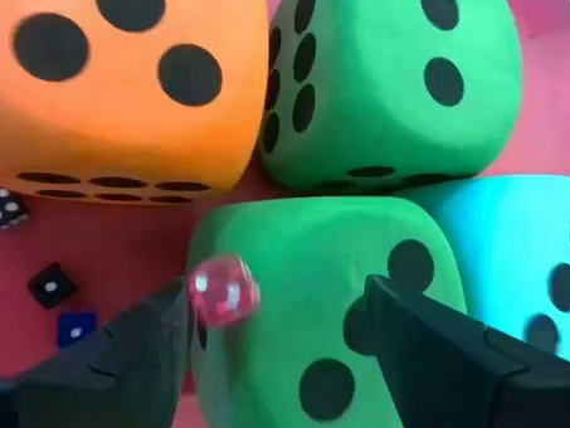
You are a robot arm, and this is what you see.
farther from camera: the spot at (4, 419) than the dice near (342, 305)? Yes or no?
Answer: no
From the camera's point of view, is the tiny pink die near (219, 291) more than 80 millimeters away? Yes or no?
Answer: yes
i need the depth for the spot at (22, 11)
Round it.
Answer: 9 centimeters from the camera.
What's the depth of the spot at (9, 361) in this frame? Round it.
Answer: Looks like 15 centimeters.
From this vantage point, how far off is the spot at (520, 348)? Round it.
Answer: 7 centimeters or so.
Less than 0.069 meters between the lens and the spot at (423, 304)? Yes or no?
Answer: no
